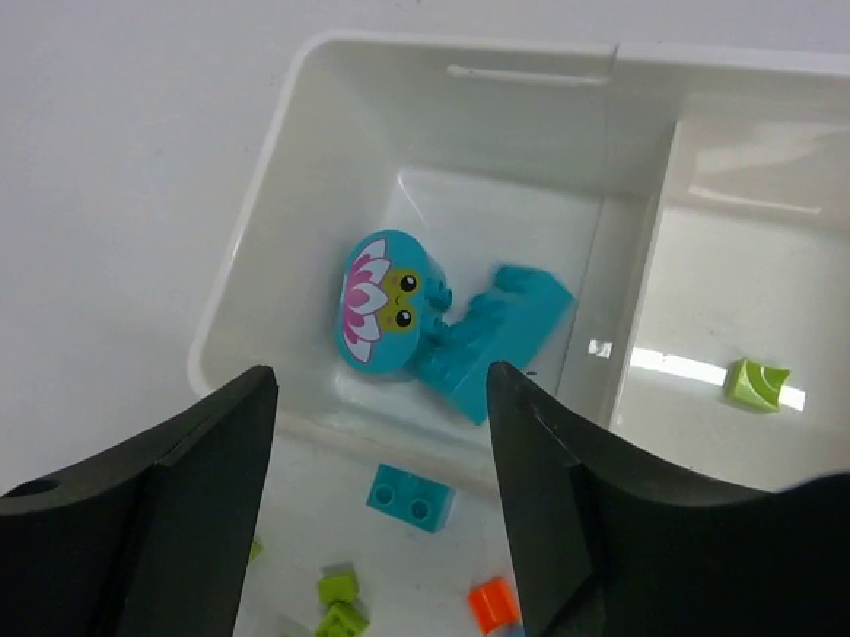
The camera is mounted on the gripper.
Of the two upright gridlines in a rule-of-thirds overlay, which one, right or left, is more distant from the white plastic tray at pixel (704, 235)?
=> left
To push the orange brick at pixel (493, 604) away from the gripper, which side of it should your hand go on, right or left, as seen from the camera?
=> left
